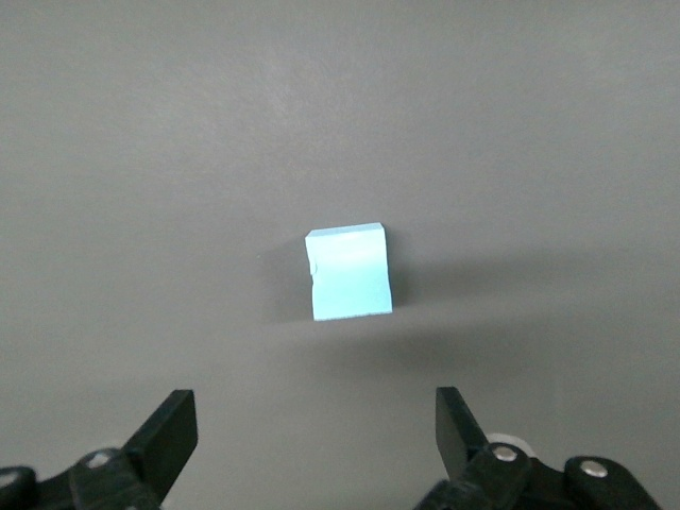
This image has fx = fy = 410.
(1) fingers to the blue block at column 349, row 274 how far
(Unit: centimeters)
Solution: ~14 cm
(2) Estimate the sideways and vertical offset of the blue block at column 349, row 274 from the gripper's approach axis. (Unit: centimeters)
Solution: 1 cm right / 4 cm up
